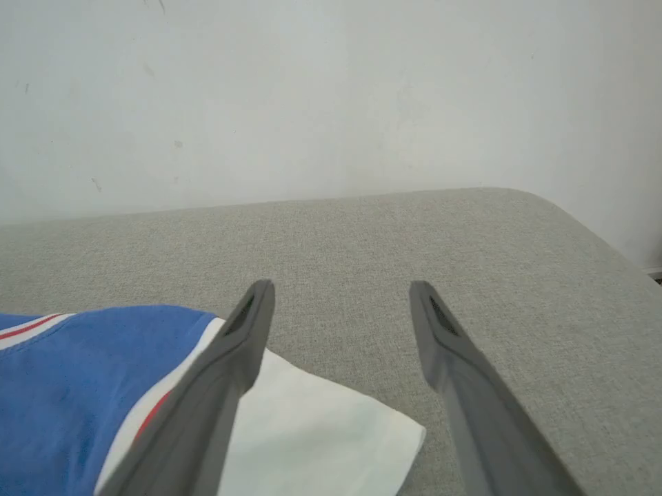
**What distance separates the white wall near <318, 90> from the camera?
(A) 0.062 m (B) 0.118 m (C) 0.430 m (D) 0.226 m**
C

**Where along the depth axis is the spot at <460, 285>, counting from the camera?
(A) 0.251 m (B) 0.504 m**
A

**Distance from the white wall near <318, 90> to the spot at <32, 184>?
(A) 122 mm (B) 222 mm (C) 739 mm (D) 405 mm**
D

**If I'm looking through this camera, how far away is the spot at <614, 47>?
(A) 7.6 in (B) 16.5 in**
B

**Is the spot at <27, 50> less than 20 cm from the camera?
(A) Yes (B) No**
B

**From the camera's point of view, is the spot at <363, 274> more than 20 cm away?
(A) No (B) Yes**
B

